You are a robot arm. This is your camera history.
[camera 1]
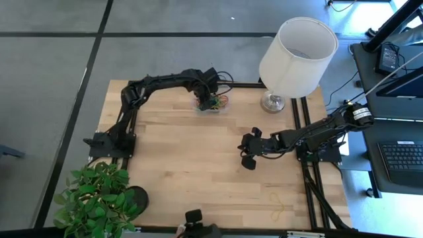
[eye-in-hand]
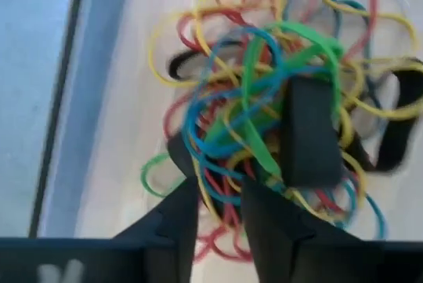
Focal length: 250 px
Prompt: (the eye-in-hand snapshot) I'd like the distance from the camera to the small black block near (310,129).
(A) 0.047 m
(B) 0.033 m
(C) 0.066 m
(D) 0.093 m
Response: (D)

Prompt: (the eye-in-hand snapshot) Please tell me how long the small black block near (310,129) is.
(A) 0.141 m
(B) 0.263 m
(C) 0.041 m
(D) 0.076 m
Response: (C)

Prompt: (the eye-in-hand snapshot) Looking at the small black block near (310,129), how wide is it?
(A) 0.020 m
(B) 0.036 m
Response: (A)

